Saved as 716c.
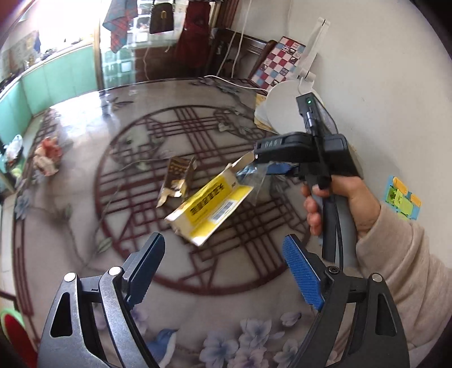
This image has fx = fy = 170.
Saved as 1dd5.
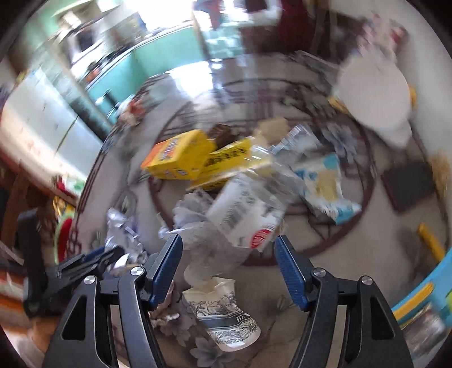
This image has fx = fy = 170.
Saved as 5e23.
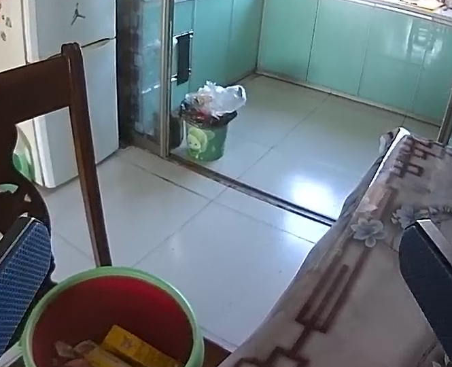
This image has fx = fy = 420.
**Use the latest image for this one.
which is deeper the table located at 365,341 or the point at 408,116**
the point at 408,116

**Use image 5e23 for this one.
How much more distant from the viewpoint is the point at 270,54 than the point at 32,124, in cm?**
143.1 cm

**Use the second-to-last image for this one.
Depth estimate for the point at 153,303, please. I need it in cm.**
6.0 cm

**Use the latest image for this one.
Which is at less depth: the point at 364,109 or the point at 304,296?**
the point at 304,296

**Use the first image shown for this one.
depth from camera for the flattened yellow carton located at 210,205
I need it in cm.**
22.7 cm

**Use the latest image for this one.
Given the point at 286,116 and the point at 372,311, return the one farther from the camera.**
the point at 286,116

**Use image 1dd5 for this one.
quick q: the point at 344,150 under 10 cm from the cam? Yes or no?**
no

